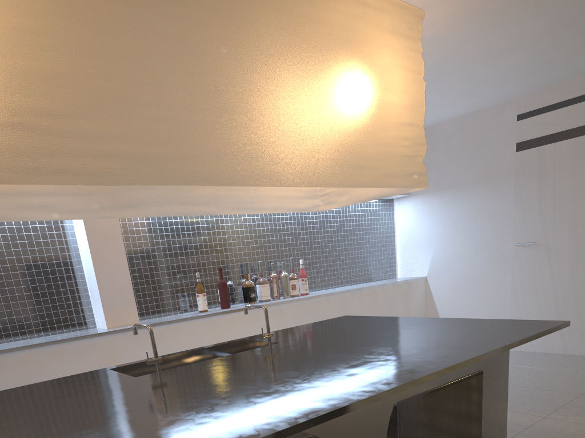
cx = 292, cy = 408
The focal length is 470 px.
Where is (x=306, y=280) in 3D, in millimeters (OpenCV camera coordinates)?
(72, -655, 2414)

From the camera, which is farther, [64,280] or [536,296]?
[536,296]

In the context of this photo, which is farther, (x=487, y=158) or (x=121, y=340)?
(x=487, y=158)

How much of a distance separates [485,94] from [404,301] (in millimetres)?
1054

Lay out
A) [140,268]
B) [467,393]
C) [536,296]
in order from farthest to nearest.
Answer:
[536,296] → [140,268] → [467,393]

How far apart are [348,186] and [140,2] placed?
0.54 m

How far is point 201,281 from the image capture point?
85.4 inches

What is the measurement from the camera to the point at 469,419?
0.69 meters

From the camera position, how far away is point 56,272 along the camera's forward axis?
1.79 metres

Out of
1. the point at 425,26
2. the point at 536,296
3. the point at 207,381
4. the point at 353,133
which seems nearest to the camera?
the point at 207,381

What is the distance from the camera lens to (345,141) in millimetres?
1097

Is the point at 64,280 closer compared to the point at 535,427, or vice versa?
the point at 535,427

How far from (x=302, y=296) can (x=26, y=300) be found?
3.97ft

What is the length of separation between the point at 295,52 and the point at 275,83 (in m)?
0.09

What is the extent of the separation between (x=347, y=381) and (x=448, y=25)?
1.29 metres

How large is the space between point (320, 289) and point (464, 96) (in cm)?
110

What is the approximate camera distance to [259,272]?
2263 millimetres

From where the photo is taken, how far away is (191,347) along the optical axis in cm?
196

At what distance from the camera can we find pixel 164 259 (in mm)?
2041

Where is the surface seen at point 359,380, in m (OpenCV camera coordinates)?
(0.12, -0.05, 0.87)

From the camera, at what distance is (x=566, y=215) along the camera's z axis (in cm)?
221

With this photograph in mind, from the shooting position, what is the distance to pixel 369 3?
1.07 meters

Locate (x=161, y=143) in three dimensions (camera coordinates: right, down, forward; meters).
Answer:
(-0.23, -0.47, 0.83)
